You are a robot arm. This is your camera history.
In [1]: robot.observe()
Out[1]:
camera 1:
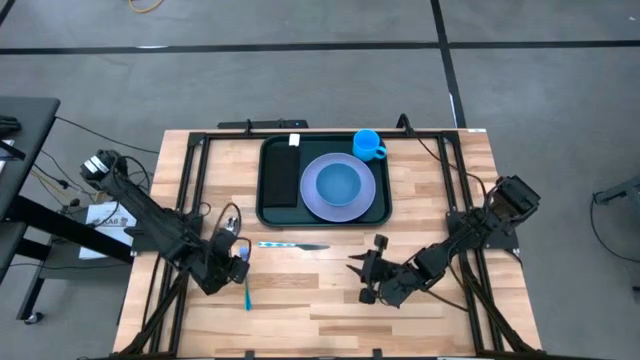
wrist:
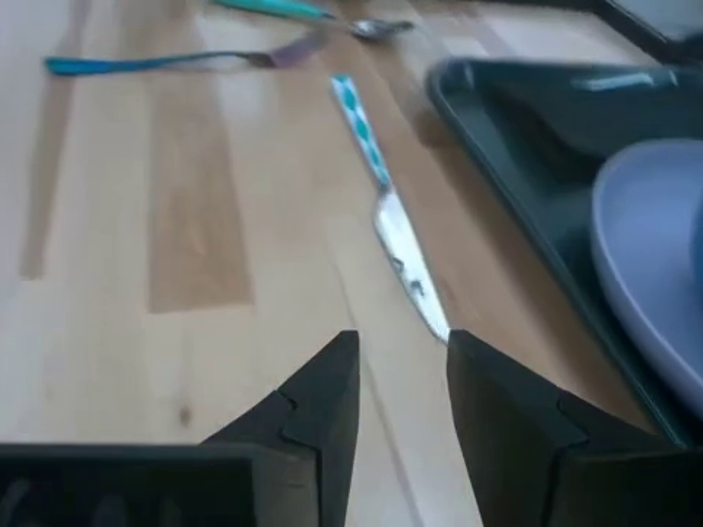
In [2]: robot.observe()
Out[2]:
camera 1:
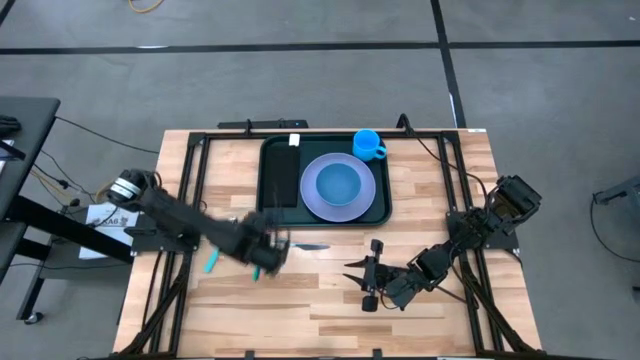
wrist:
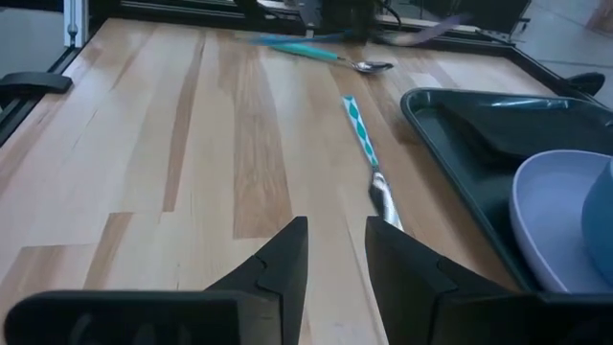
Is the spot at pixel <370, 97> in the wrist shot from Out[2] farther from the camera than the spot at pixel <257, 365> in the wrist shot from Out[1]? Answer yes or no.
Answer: yes
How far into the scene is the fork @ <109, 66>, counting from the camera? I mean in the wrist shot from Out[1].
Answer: about 32.5 centimeters
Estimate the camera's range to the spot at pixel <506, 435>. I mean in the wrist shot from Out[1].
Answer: about 7.3 centimeters
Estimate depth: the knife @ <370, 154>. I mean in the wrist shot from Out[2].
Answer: about 31.2 centimeters
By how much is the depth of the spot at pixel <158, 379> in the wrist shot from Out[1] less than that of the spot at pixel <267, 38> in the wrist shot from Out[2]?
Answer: 30.4 centimeters
